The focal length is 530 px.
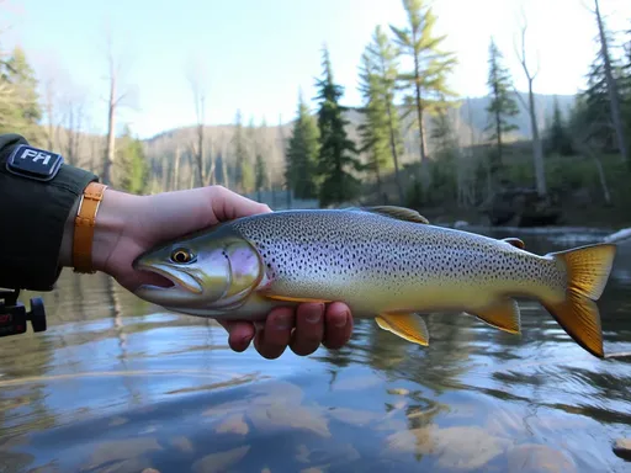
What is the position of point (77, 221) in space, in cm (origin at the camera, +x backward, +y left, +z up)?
(-252, 111, 7)

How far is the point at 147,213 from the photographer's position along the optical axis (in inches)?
112

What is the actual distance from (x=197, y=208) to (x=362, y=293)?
3.60 ft

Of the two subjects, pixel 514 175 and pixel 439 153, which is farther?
pixel 439 153

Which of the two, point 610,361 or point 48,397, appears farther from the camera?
point 610,361

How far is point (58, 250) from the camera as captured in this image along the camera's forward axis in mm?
2338

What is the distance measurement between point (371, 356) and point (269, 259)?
11.9 ft

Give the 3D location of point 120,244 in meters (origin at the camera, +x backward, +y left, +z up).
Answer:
(-2.79, 1.01, -0.04)

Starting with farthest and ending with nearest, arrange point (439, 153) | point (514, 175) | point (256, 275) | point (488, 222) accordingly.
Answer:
1. point (439, 153)
2. point (514, 175)
3. point (488, 222)
4. point (256, 275)

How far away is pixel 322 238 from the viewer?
2440 mm

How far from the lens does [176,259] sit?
2.31m

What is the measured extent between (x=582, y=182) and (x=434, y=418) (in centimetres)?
4233

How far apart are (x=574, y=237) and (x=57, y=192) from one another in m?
26.2

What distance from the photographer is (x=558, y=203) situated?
3731cm

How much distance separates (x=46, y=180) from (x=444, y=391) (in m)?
3.49

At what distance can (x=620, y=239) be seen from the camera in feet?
65.6

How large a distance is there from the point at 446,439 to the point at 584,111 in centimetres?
5910

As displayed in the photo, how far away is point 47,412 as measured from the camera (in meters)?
4.13

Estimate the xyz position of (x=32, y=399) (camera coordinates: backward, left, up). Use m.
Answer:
(-4.39, 2.27, -1.32)

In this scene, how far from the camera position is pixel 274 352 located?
2578mm

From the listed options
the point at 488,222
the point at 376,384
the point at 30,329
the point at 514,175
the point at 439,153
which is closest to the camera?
the point at 376,384

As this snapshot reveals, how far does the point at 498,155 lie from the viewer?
50.0m

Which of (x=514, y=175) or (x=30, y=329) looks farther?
(x=514, y=175)
